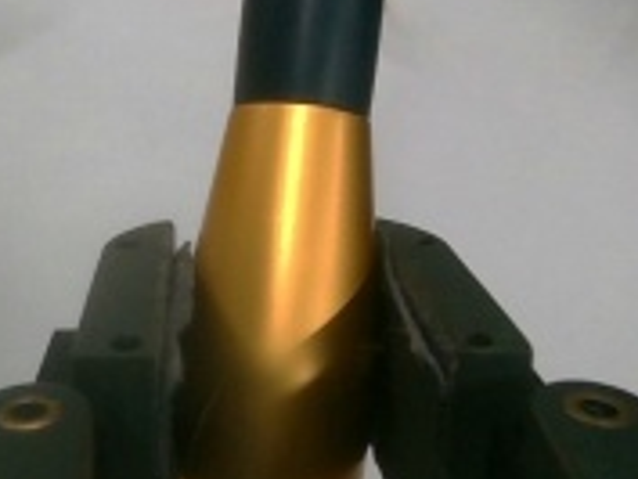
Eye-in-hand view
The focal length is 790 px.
Who's closer to the camera, the point at (383, 300) or the point at (48, 63)?

the point at (383, 300)

Estimate depth: the point at (571, 77).

347 millimeters

Report the depth value at the point at (499, 228).

270 millimeters

If I'm looking through this camera, how far away is the point at (48, 189)?

206 millimeters

In this picture, how far from the camera is the point at (84, 163)?

217 millimeters

distance camera the point at (138, 430)

67 millimeters

